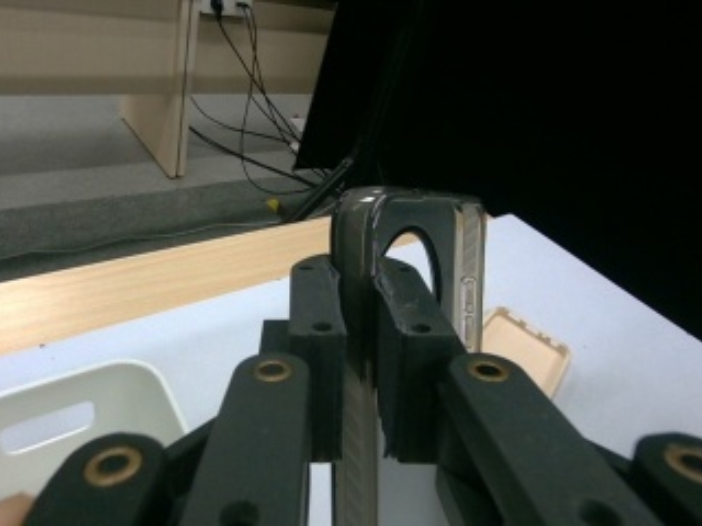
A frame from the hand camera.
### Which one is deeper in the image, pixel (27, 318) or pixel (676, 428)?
Pixel (676, 428) is farther.

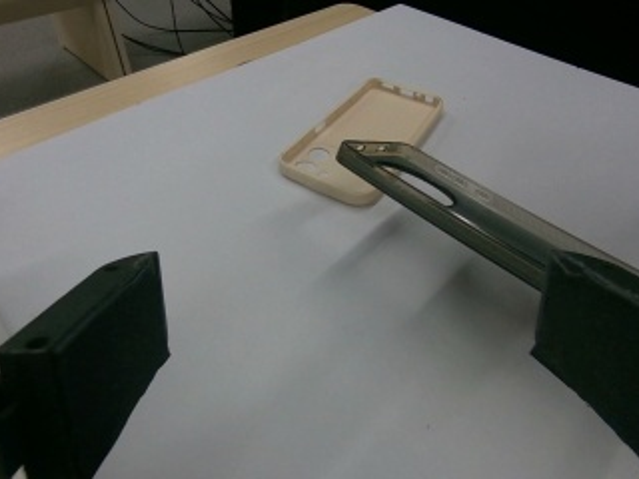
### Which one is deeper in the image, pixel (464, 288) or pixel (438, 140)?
Pixel (438, 140) is farther.

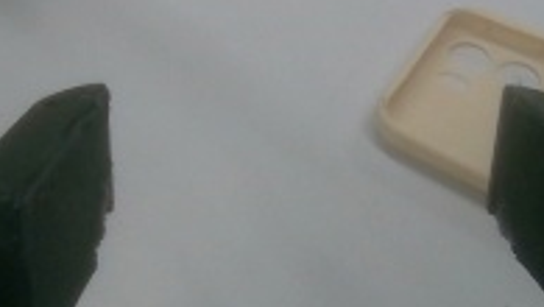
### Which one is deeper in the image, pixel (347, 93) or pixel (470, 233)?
Pixel (347, 93) is farther.

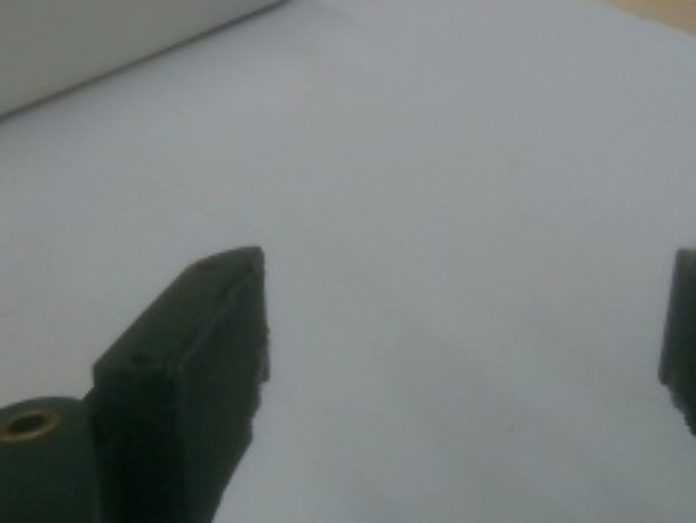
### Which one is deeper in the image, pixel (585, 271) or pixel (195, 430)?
Pixel (585, 271) is farther.

